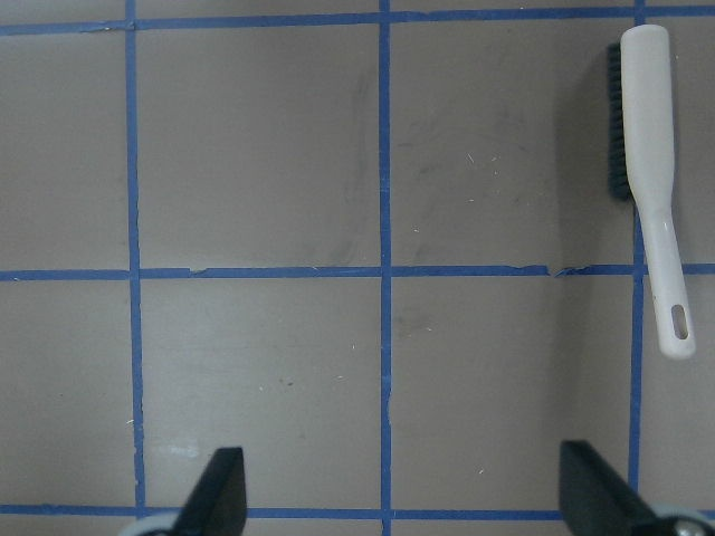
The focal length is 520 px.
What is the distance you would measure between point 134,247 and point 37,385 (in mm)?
172

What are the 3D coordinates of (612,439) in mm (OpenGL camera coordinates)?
(242, -162, -493)

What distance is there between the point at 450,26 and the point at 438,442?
0.39 m

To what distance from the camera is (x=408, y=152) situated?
1.598ft

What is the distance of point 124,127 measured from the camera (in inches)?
19.53

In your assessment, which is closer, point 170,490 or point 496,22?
point 496,22

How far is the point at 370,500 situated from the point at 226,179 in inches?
13.45

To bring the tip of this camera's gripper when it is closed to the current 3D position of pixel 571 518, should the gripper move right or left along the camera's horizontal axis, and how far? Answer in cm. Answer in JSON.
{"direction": "right", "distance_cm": 4.4}

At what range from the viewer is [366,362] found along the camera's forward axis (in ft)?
1.64

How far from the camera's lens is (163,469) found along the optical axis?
51.4 centimetres

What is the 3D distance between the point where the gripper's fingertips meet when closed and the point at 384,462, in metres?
0.37

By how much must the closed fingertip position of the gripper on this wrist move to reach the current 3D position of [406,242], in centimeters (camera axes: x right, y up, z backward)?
(3.2, 8.3, -33.1)

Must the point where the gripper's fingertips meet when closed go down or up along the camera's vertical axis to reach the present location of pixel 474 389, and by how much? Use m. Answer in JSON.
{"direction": "down", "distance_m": 0.057}

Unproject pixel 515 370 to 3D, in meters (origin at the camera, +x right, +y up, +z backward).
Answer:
(0.149, -0.096, -0.494)

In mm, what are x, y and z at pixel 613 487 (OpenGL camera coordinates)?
(58, -50, -117)

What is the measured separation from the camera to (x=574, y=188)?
48.2cm

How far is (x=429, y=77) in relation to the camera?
1.583 feet

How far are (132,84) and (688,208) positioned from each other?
53.5cm

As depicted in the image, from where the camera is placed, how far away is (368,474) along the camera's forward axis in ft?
1.66

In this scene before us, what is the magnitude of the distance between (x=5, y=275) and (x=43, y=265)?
4.0cm

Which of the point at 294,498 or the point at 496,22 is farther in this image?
the point at 294,498

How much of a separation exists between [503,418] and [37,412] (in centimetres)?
46.0

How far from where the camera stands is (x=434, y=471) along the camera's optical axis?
1.647ft

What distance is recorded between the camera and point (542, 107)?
480 millimetres
